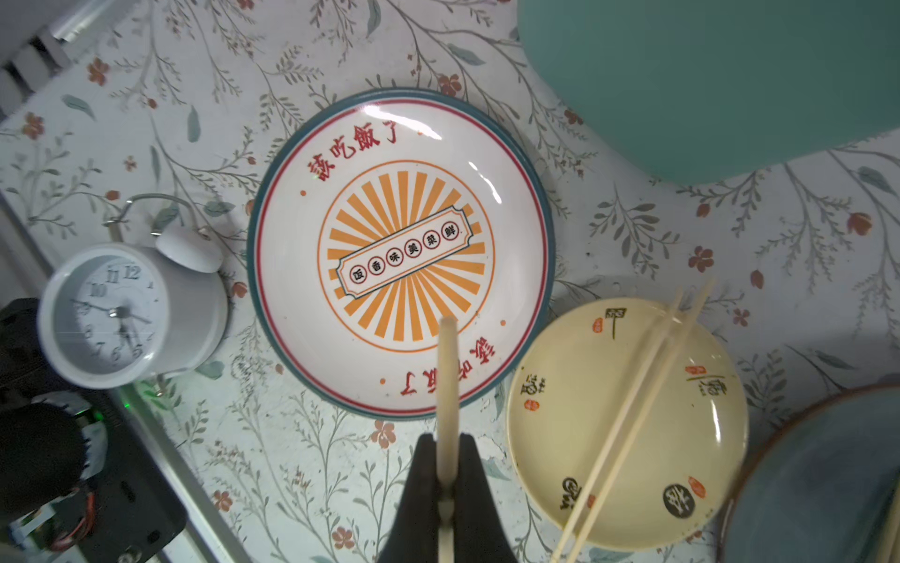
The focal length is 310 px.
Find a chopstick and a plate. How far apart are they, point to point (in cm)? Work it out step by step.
Chopstick: pixel (635, 399), depth ~ 21.1 cm
Plate: pixel (401, 229), depth ~ 22.1 cm
Difference across the image ~ 19.2 cm
Depth difference = 22.1 - 21.1 = 1.0 cm
Total distance = sqrt(difference across the image**2 + depth difference**2) = sqrt(19.2**2 + 1.0**2) = 19.2 cm
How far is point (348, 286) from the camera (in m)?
0.22
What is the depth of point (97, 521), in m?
0.23
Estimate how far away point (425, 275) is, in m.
0.22
